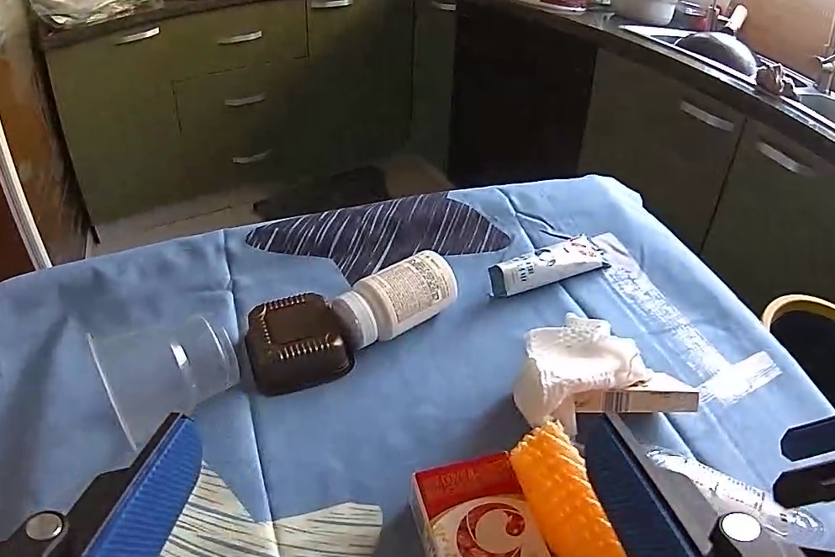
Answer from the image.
Input: How long is the white pill bottle seen at (417, 288) in reality? (in m) A rough figure will do. Leave out the unit.
Output: 0.09
Input: Which is nearer in depth, the tissue seen at (571, 360) or the white pill bottle seen at (417, 288)?
Output: tissue
Input: What's the white pill bottle seen at (417, 288)'s width? (in m) A rough figure will do. Leave out the unit.
Output: 0.04
